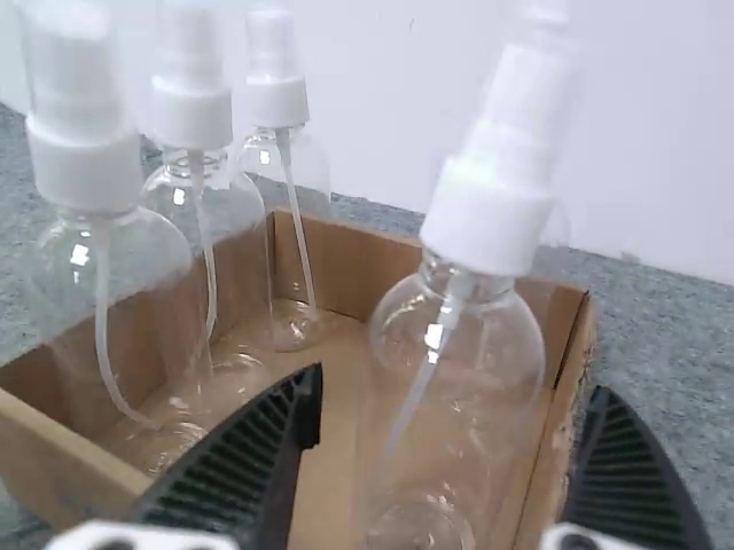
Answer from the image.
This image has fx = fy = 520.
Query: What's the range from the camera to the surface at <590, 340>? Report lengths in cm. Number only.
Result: 17.8
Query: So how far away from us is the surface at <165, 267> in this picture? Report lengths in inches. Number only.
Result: 5.6
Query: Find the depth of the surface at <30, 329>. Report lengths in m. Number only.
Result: 0.246
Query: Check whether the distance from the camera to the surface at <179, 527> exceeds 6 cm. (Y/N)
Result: Y.
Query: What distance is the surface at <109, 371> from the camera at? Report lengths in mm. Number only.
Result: 170
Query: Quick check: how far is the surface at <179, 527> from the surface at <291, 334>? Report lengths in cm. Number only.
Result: 17.4
